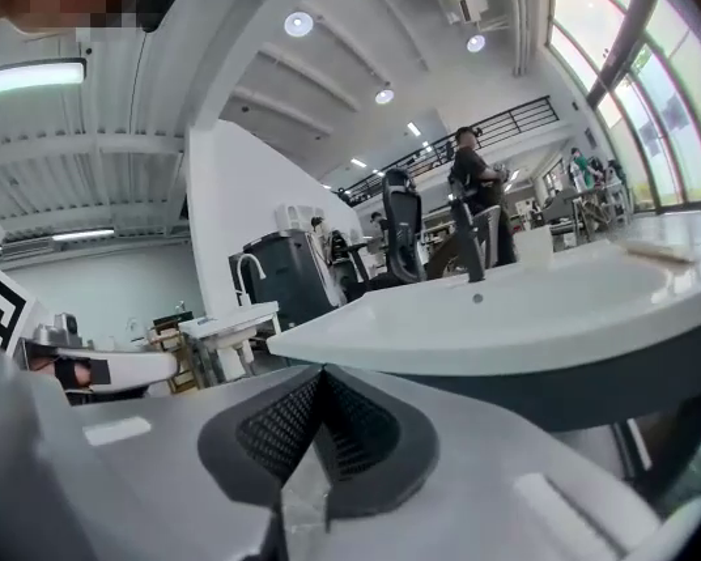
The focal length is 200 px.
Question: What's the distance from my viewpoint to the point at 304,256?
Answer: 1.65 m

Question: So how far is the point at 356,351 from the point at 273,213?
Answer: 3.18 m

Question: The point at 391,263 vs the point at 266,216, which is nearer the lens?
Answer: The point at 391,263

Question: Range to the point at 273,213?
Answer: 2.93 m

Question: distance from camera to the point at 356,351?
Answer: 0.24 m

